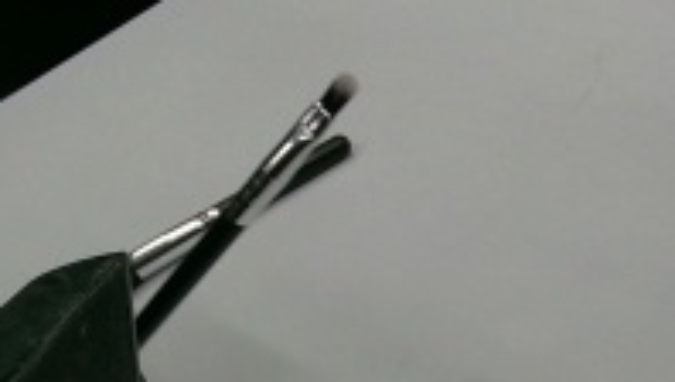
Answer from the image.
How much distance separates the camera from the spot at [359, 223]? Roughly is fine. -> 0.33 meters
Which has the larger distance to the camera, the spot at [485, 325] or the spot at [25, 209]? -> The spot at [25, 209]
How far is the spot at [15, 202] from where the picture was taken? Roughly is fine. -> 0.42 meters
In this image, is the spot at [564, 32] over 0.3 meters away from the camera? -> Yes
Checking: how far is the spot at [560, 107] from my camera right now? Roughly is fine. -> 0.35 meters
Give me the depth of the spot at [267, 124]. Roughly is fine. -> 0.41 meters
